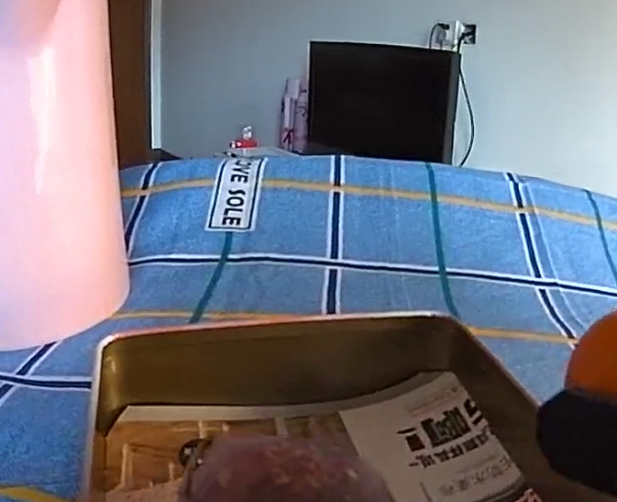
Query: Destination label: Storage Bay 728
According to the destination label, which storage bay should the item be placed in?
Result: The item should be placed in Storage Bay 728.
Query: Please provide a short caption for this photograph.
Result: An open metal tin rests on checked fabric, with a screen in the background.
Query: So how far away from us is the spot @ (7, 156) in this picture? (Unit: cm)
Result: 25.3
Query: Of the open gold tin box @ (264, 340) and pixel (257, 17), which has the smaller depth?
Result: open gold tin box @ (264, 340)
Query: How far would I have to move to get from pixel (137, 83) to the spot @ (7, 156) in a straight line? (Unit: cm)
Result: 431.0
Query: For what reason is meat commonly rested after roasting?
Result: Resting allows the juices to redistribute, so that less liquid is lost when the meat is carved.
Query: Which lies at the greater depth: pixel (137, 83) or pixel (413, 431)?
Result: pixel (137, 83)
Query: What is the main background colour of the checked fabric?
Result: Blue
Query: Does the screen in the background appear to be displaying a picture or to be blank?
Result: Blank
